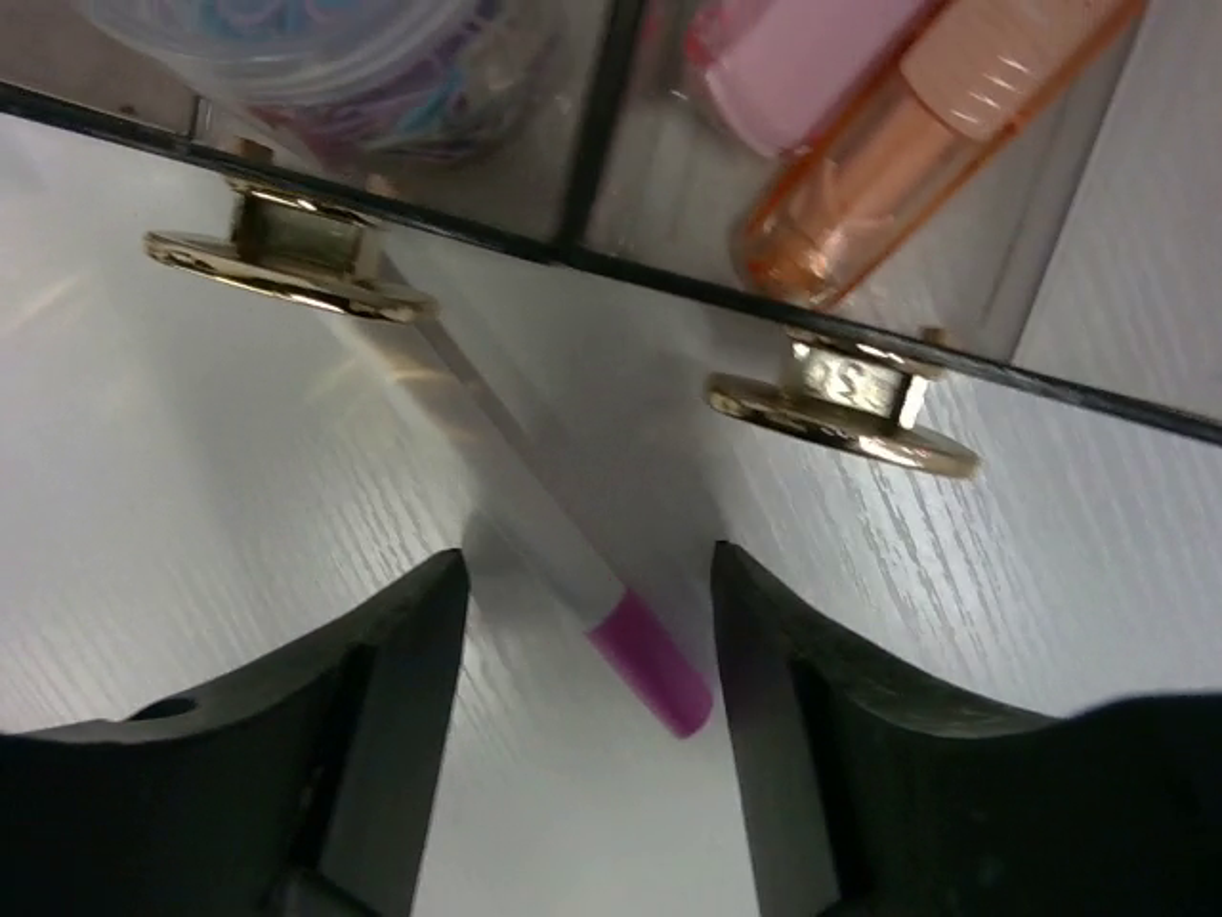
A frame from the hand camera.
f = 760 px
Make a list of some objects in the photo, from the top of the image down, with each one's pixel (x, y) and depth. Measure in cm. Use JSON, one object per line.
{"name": "orange lip gloss tube", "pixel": [980, 71], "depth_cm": 11.7}
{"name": "clear round plastic container", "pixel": [348, 83], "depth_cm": 9.0}
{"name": "white pen with pink tip", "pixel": [615, 619], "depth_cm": 15.1}

